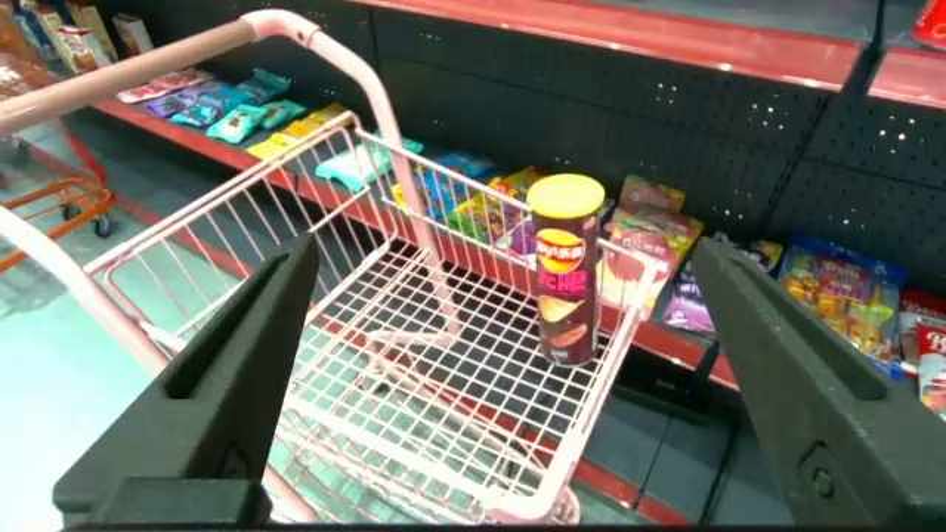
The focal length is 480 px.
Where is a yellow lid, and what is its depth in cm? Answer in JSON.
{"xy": [566, 194], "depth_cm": 42.5}
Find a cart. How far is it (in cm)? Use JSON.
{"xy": [70, 194], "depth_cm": 182.4}
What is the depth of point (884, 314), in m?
0.666
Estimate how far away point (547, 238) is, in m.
0.427
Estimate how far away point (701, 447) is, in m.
0.952
